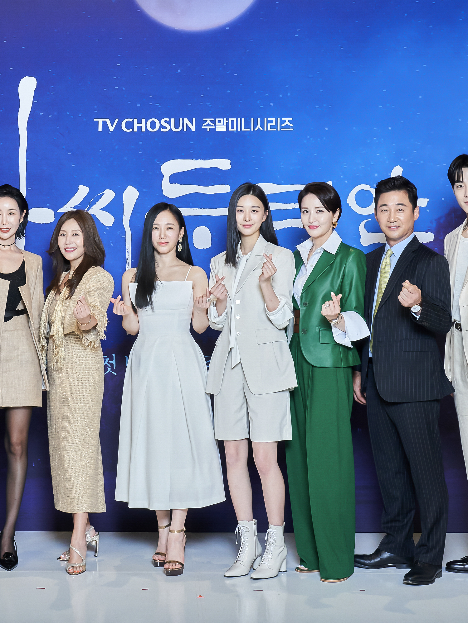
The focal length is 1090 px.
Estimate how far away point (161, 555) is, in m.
5.125
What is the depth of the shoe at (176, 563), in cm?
494.8
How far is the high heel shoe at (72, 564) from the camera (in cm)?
495.2
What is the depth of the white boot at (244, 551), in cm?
496.0
